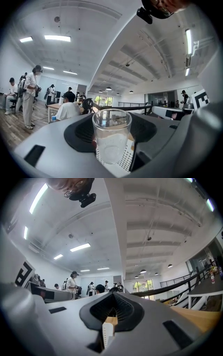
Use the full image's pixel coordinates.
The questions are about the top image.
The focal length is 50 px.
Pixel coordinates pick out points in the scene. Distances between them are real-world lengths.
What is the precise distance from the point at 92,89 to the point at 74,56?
14.325 feet

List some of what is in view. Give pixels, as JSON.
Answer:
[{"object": "clear glass cup", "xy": [111, 139]}]

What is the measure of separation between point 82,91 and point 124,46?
195.05 inches

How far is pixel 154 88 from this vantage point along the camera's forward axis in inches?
180.33

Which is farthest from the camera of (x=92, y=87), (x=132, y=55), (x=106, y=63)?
(x=92, y=87)

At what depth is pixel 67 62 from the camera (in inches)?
130.04

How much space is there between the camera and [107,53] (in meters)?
1.071

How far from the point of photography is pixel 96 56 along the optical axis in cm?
292.3

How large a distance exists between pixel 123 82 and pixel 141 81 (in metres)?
2.204

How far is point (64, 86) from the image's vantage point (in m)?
3.939

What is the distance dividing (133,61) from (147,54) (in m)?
0.919

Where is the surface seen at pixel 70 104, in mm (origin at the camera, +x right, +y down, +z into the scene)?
(-629, 261, 680)

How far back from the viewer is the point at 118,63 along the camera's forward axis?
11.565 feet

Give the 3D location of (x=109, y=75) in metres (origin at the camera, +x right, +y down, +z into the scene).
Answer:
(-0.176, -1.106, 4.966)

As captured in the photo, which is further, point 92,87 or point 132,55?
point 92,87

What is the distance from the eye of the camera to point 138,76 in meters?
4.754

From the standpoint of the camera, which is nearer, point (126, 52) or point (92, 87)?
point (126, 52)

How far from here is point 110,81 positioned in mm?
6463
